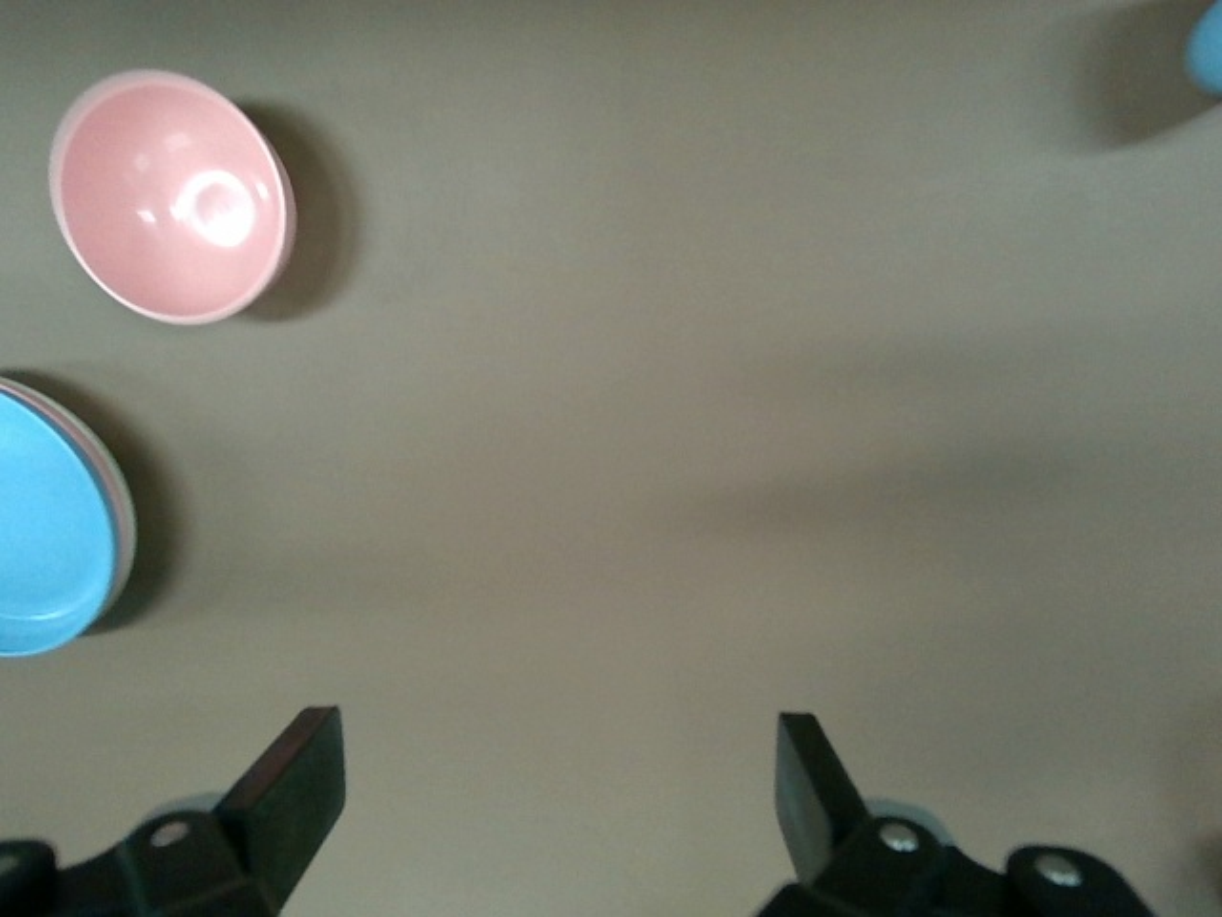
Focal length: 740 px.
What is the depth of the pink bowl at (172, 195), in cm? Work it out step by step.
True size ≈ 13.8 cm
Edges: (90, 275), (246, 118)
Size in the image = √((246 − 90)² + (275 − 118)²) = 221 px
Depth = focal length × true size ÷ size in the image = 740 × 13.8 ÷ 221 = 46.2 cm
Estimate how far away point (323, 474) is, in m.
0.526
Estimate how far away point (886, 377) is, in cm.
49.4
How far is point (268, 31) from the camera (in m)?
0.457
